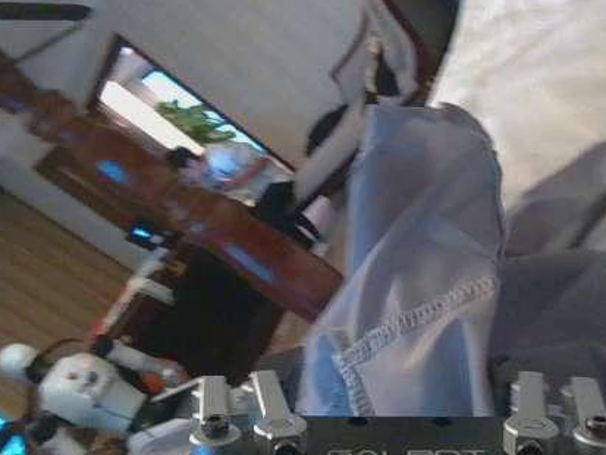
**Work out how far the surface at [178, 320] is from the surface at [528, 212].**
Somewhere around 325.8 centimeters.

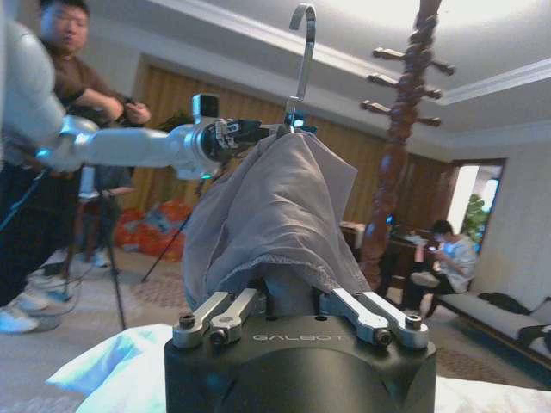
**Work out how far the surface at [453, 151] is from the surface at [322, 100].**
Somewhere around 222.6 centimeters.

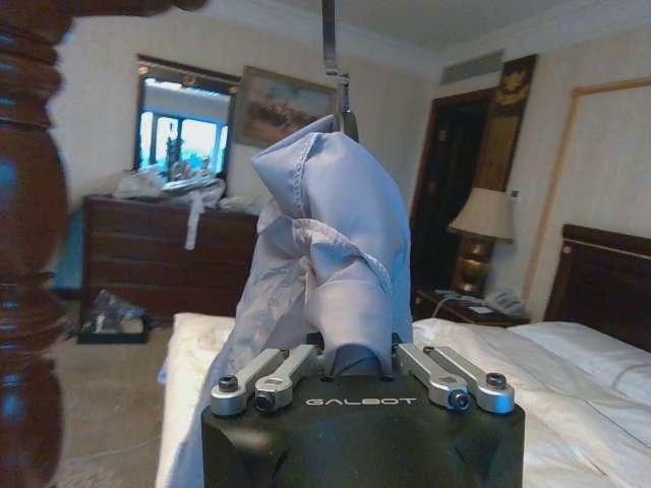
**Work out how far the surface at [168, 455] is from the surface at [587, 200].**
Somewhere around 242.5 centimeters.

